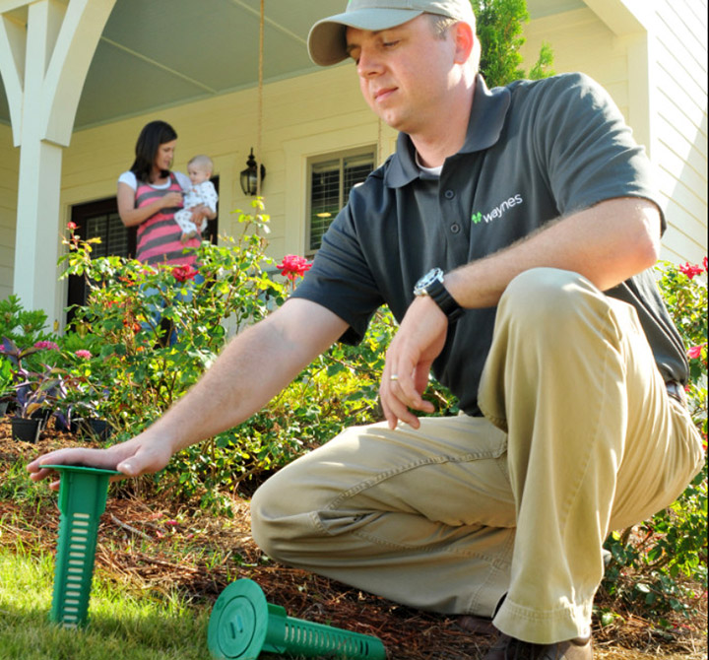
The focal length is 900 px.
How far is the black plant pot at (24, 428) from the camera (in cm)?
378.1
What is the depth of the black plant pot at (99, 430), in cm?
389.6
